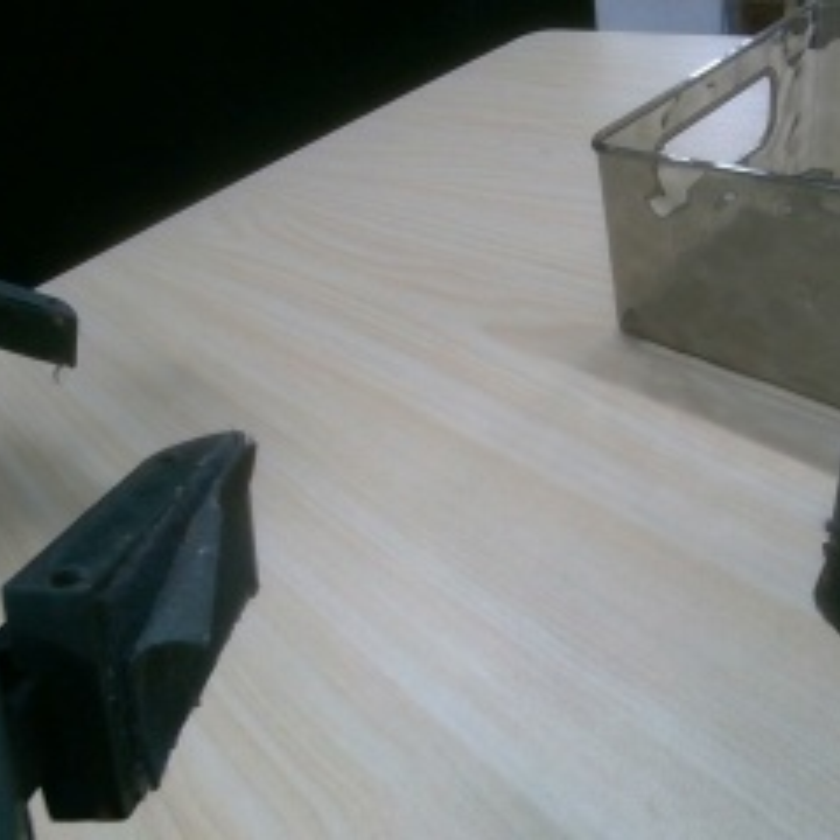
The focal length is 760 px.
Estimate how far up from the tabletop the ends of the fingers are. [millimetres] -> 101
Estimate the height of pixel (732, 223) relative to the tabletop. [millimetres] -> 62
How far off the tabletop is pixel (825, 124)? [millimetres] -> 25
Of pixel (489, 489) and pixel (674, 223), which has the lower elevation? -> pixel (489, 489)
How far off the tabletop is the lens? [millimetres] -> 179
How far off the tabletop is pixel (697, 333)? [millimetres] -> 15
